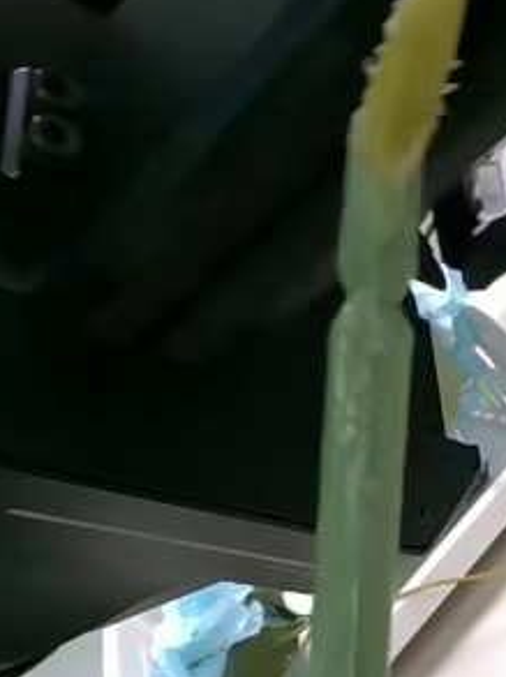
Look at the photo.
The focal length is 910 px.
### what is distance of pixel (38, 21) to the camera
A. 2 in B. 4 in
B.

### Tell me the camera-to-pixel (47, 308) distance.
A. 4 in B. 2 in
A.

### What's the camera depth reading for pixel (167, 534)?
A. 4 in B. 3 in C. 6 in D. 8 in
A.

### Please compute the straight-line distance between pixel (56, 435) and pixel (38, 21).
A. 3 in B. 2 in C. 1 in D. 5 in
B.

